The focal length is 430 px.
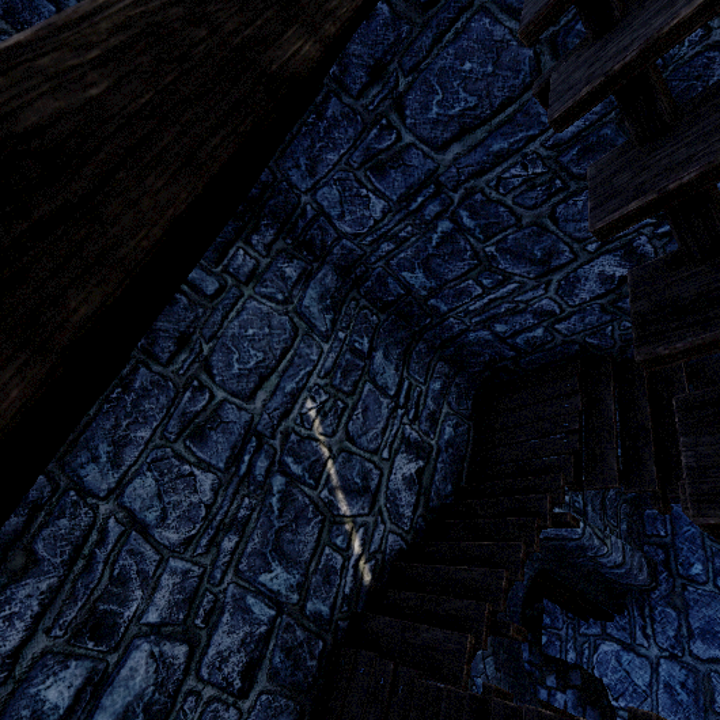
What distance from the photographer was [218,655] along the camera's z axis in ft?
12.6

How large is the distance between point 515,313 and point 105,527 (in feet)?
17.5

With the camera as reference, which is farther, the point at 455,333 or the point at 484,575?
the point at 455,333

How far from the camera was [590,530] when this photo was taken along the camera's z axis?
752 cm

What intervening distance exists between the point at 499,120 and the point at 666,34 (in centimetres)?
338

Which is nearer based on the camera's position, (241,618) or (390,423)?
(241,618)

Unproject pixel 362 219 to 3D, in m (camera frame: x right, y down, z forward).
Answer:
(0.01, -1.78, 5.46)

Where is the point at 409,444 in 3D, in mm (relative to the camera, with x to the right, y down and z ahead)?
(655, 1152, 6034)

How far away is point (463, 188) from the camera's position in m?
4.78

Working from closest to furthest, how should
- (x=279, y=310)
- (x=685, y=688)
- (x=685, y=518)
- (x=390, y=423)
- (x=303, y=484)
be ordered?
(x=303, y=484), (x=279, y=310), (x=390, y=423), (x=685, y=688), (x=685, y=518)

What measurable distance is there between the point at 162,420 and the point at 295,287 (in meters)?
2.44

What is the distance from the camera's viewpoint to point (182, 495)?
4.08m

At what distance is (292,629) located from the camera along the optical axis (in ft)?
14.2

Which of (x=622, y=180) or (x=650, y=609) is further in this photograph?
(x=650, y=609)

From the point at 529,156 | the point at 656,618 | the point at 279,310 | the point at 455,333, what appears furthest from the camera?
the point at 656,618

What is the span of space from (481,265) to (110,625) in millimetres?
5292

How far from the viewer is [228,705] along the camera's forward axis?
3.79 m

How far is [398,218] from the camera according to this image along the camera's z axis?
5.30m

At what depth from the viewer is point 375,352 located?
6209 mm

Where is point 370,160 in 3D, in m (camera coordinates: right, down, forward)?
(0.10, -2.22, 4.80)

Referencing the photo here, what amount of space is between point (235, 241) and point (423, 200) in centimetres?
234

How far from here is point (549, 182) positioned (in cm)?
449

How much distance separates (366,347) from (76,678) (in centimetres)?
449
